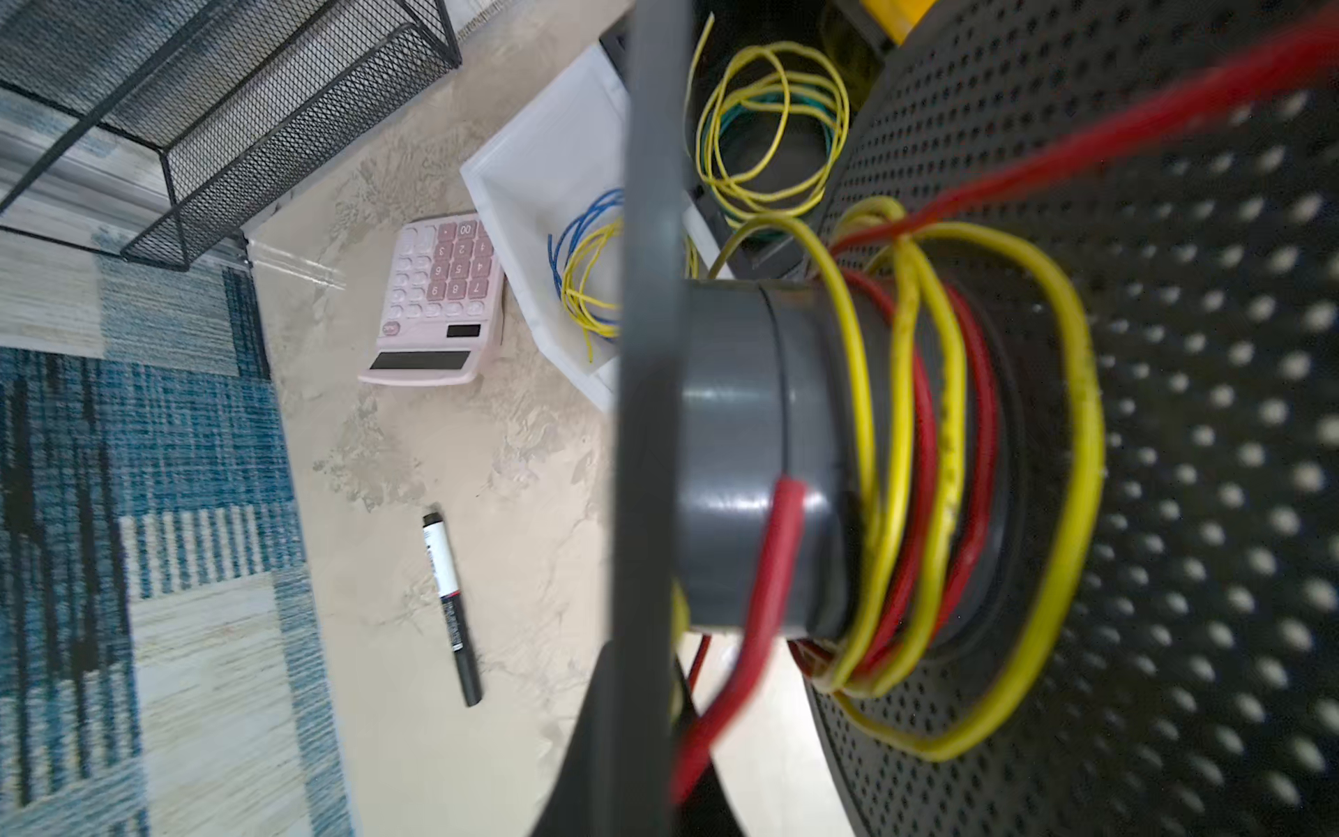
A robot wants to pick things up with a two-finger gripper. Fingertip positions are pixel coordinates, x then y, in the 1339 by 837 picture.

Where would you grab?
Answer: [[432, 605], [481, 582]]

